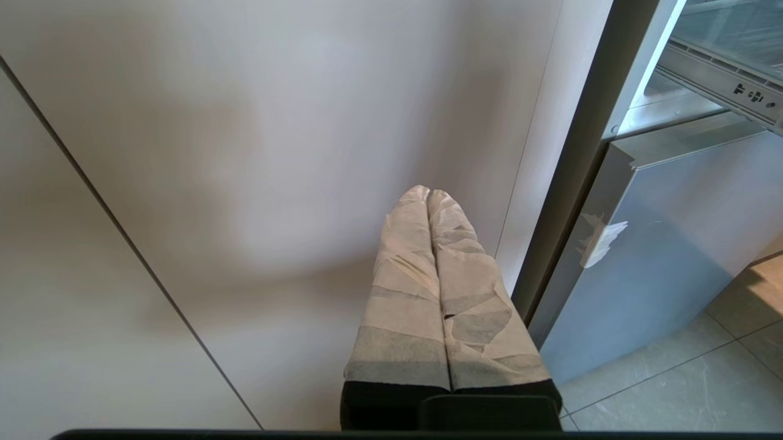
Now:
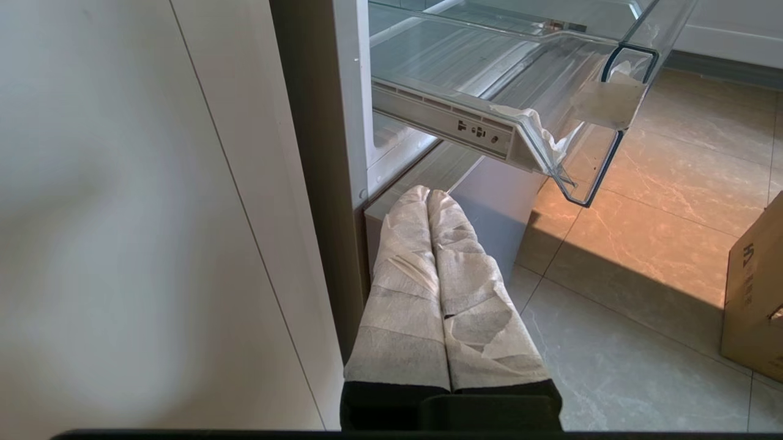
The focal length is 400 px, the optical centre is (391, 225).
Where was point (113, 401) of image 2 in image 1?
[301, 230]
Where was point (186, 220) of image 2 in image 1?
[384, 101]
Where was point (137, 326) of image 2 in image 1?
[334, 173]
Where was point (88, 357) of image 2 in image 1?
[303, 186]
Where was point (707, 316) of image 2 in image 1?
out of view
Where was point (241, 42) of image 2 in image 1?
out of view
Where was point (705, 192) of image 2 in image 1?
out of view
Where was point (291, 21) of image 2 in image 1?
out of view
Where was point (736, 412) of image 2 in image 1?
out of view
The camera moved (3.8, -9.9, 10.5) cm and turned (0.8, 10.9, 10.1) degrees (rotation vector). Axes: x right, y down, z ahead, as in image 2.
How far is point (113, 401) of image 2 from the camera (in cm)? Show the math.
Match in image 1: (301, 230)
Lens distortion: small
With the camera's turn undone = (301, 230) rotated by (-0.8, -10.9, -10.1) degrees = (220, 260)
Parallax in y = 260 − 401 = -141 px
Pixels from centre = 260 − 225 = 35 px
Depth = (focal length × move down − pixels from centre × move ahead) ÷ parallax = (400 × (-9.9) − 35 × 10.5) ÷ (-141) = (-3960 − 367.5) ÷ (-141) = -4327.5 ÷ (-141) = 30.7 cm
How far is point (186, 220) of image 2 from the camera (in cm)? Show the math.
Match in image 1: (384, 101)
Lens distortion: small
With the camera's turn undone = (384, 101) rotated by (-0.8, -10.9, -10.1) degrees = (285, 114)
Parallax in y = 114 − 220 = -106 px
Pixels from centre = 114 − 225 = -111 px
Depth = (focal length × move down − pixels from centre × move ahead) ÷ parallax = (400 × (-9.9) − (-111) × 10.5) ÷ (-106) = (-3960 − (-1165.5)) ÷ (-106) = -2794.5 ÷ (-106) = 26.4 cm
